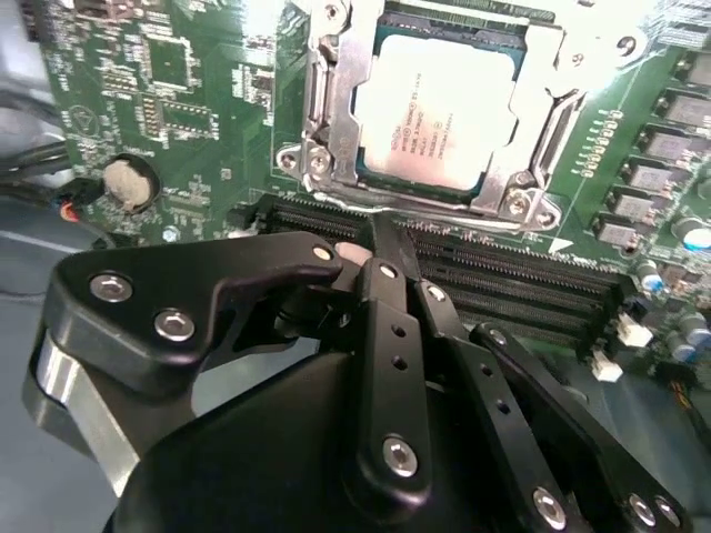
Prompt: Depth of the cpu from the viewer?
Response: 13.4 cm

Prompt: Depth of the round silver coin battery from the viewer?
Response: 17.7 cm

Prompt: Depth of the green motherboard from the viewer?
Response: 15.8 cm

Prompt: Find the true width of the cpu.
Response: 4.9 cm

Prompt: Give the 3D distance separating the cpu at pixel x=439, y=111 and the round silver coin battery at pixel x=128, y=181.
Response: 12.5 cm

